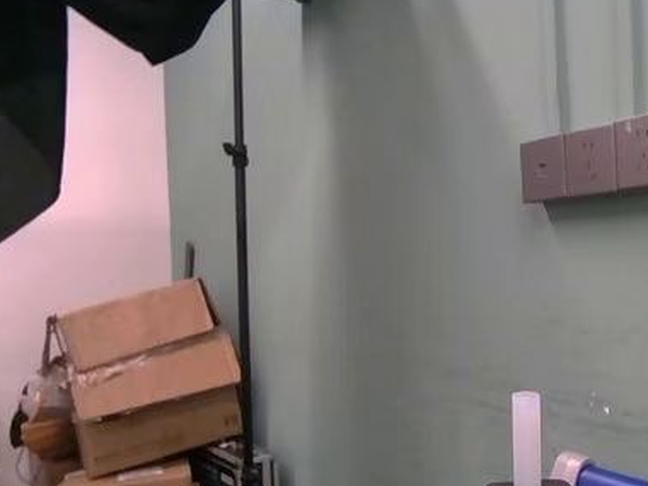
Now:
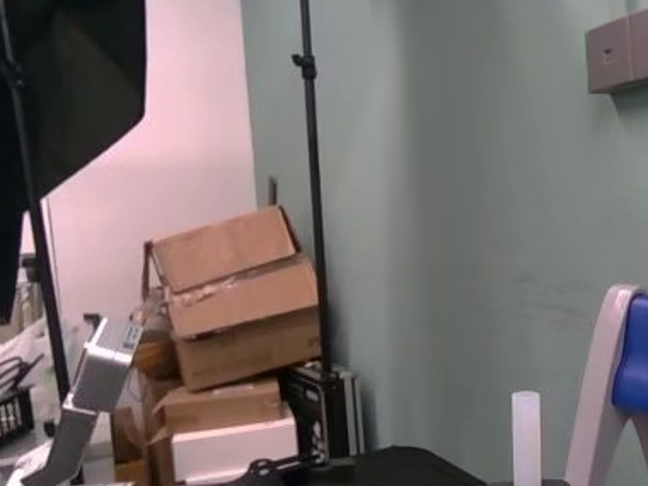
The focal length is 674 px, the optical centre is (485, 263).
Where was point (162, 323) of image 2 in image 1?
[63, 400]
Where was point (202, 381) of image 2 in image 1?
[104, 465]
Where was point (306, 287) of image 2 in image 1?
[224, 364]
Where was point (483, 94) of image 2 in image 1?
[416, 188]
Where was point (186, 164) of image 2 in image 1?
[96, 226]
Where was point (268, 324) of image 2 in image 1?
[181, 404]
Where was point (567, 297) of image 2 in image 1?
[498, 396]
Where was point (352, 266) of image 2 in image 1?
[273, 344]
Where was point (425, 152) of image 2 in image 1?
[355, 237]
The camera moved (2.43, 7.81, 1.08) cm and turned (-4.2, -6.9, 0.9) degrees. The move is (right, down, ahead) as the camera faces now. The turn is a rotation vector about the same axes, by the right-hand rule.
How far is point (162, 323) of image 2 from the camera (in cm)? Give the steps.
In image 1: (63, 400)
Lens distortion: small
Corrected for the turn = (63, 400) rotated by (4.2, 6.9, -0.9) degrees = (174, 348)
Disparity in y = 348 - 323 = 25 px
Pixels from centre = 348 - 263 = 85 px
Depth = (focal length * move down - pixels from centre * move ahead) / disparity = (674 * 7.81 - 85 * 1.08) / 25 = (5263.94 - 91.8) / 25 = 5172.14 / 25 = 206.9 cm
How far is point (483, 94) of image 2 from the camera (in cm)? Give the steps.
In image 1: (416, 188)
Lens distortion: small
Corrected for the turn = (416, 188) rotated by (4.2, 6.9, -0.9) degrees = (496, 138)
Disparity in y = 138 - 94 = 44 px
Pixels from centre = 138 - 263 = -125 px
Depth = (focal length * move down - pixels from centre * move ahead) / disparity = (674 * 7.81 - (-125) * 1.08) / 44 = (5263.94 - (-135)) / 44 = 5398.94 / 44 = 122.7 cm
